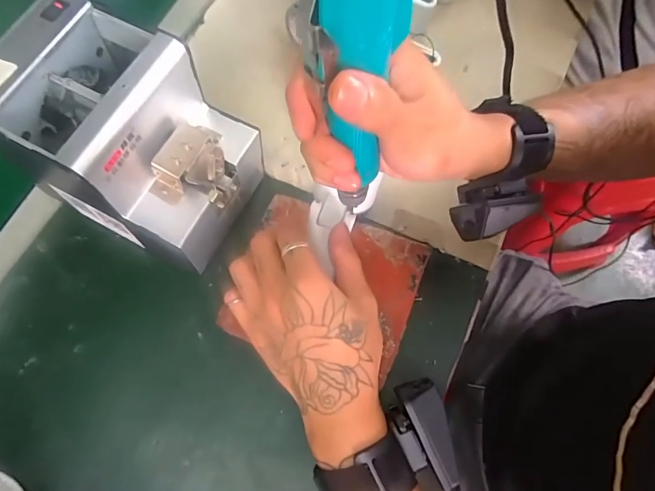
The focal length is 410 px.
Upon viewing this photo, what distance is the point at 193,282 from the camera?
38.2 centimetres

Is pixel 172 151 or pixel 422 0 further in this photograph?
pixel 422 0

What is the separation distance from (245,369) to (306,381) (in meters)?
0.098

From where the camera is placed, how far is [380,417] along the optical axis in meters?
0.272

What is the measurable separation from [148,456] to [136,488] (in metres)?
0.025

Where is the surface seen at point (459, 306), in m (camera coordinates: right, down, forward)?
(0.117, 0.056, 0.385)

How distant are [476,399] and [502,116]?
0.334 meters

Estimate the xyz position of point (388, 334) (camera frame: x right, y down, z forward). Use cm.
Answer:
(4.8, 7.2, 33.4)

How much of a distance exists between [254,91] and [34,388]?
14.33 inches

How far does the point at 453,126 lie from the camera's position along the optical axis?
0.243 metres

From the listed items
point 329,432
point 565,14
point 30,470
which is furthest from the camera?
point 565,14

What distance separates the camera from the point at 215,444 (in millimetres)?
331

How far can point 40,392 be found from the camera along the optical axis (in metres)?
0.331

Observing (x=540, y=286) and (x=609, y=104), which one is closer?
(x=609, y=104)

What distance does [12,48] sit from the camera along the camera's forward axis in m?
0.278

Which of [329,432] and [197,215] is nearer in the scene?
[329,432]

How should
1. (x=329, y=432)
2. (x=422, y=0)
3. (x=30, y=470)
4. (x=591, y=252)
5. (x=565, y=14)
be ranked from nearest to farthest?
(x=329, y=432) < (x=30, y=470) < (x=422, y=0) < (x=565, y=14) < (x=591, y=252)

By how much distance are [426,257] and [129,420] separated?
28.8cm

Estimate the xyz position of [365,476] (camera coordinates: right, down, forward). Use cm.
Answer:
(2.3, 14.3, 25.3)

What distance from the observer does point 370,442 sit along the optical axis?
0.260 m

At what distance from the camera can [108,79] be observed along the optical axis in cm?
34.7

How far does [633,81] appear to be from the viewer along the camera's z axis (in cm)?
32.5

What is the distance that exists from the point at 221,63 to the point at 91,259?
25.2 cm
